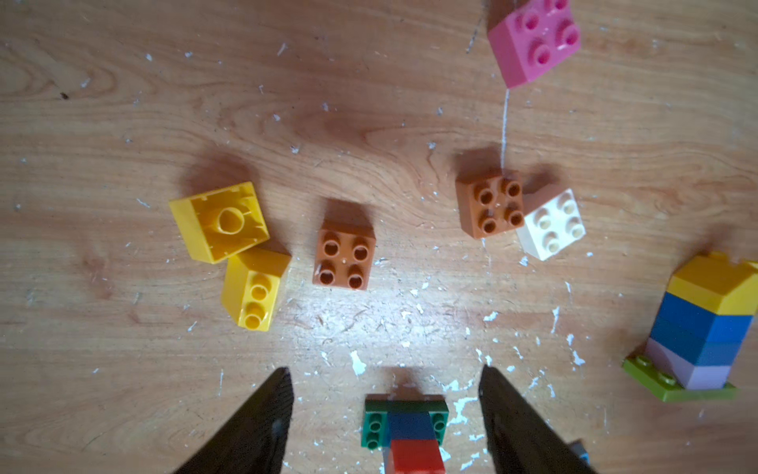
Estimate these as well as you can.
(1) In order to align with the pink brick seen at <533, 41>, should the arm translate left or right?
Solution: Right
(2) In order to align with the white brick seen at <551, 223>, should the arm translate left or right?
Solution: Right
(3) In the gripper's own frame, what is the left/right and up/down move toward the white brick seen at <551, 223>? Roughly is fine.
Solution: Right by 10 centimetres and up by 2 centimetres
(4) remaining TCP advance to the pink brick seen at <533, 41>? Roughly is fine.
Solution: 10 centimetres
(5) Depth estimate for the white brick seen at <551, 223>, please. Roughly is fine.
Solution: 16 centimetres
